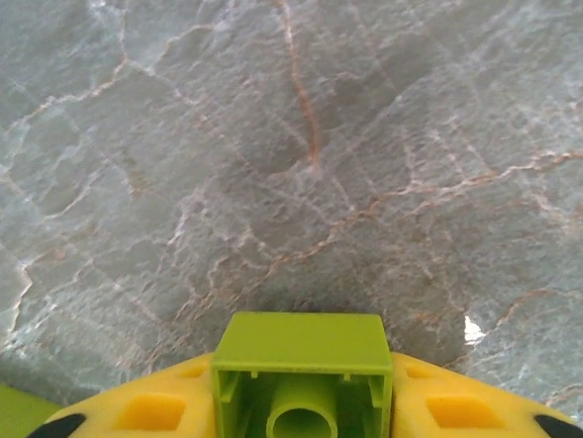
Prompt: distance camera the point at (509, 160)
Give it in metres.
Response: about 0.076m

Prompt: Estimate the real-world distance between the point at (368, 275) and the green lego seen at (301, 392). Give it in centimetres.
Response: about 2.8cm

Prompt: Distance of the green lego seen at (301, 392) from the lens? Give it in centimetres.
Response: about 7.6cm

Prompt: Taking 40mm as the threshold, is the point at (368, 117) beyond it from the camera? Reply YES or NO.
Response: YES

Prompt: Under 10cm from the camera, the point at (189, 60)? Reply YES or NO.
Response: YES

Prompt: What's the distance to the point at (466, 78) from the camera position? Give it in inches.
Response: about 2.9in

